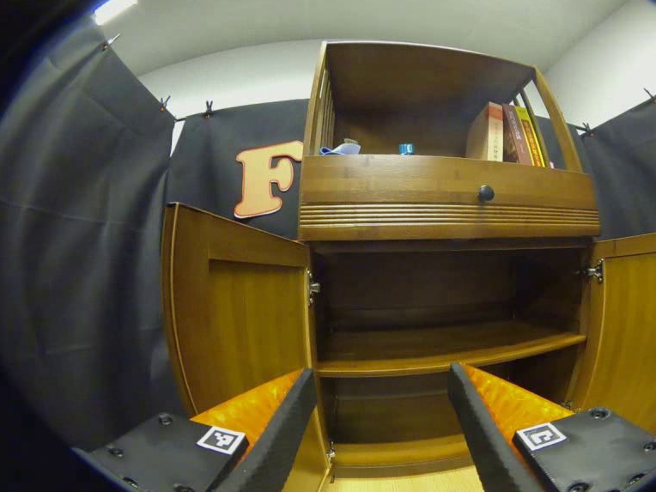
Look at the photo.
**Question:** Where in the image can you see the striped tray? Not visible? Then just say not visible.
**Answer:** not visible

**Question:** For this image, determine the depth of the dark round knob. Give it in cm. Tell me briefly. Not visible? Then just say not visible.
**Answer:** 36.2 cm.

